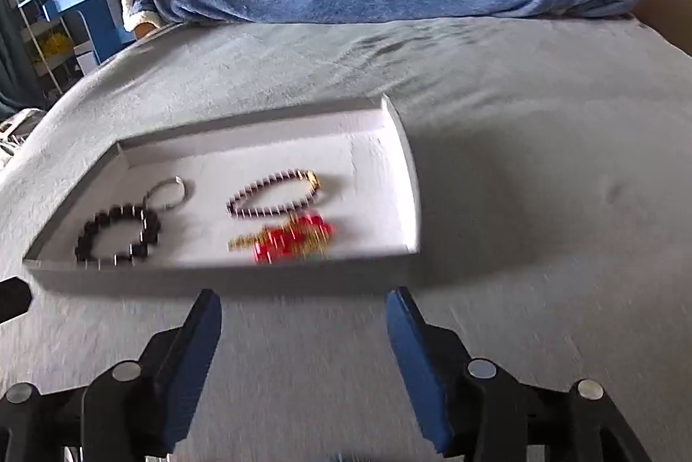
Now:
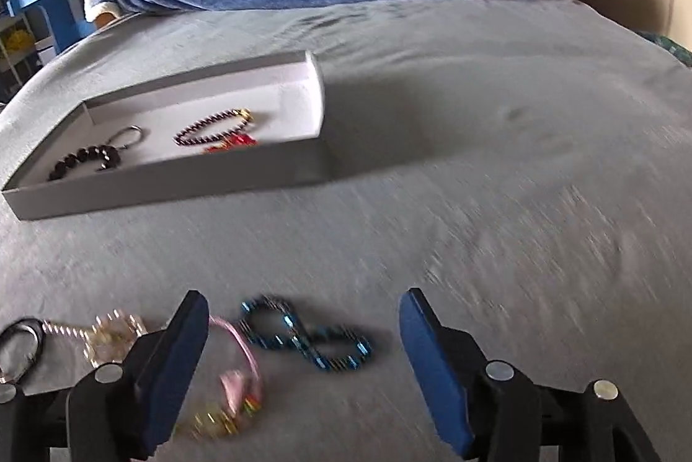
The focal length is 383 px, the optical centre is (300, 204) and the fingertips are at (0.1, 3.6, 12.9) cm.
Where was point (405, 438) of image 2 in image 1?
out of view
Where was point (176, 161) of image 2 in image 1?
[233, 268]
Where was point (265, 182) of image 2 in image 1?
[344, 292]
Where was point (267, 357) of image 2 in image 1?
out of view
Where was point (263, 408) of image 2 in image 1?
out of view
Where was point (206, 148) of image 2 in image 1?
[267, 227]
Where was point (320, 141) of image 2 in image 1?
[419, 254]
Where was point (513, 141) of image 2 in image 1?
[619, 232]
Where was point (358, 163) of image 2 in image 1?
[453, 264]
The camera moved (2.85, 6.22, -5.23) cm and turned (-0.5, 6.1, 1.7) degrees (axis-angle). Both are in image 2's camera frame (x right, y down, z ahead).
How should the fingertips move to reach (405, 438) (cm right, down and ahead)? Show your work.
Match in image 1: out of view, so can't triangulate
Estimated depth: about 12.9 cm
Right of the camera: about 4.2 cm
Down from the camera: about 9.4 cm
From the fingertips = (right, down, depth) - fingertips = (4.2, 9.4, 12.9) - (0.1, 3.6, 12.9) = (4.1, 5.8, 0.0) cm
Would the fingertips close on that exact spot? no
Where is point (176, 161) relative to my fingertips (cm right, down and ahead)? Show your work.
Match in image 1: (233, 268)
Lens distortion: small
Corrected for the turn = (233, 268) rotated by (0.5, -6.1, -1.7) degrees = (192, 269)
Disparity in y = 269 - 161 = 108 px
Pixels from centre = 269 - 204 = 65 px
Depth = (focal length * move down - pixels from centre * move ahead) / disparity = (383 * 6.22 - 65 * (-5.23)) / 108 = (2382.26 - (-339.95)) / 108 = 2722.21 / 108 = 25.2 cm
Right of the camera: about -8.5 cm
Down from the camera: about -2.9 cm
From the fingertips = (right, down, depth) - fingertips = (-8.5, -2.9, 25.2) - (0.1, 3.6, 12.9) = (-8.6, -6.5, 12.3) cm
Would the fingertips close on that exact spot? no
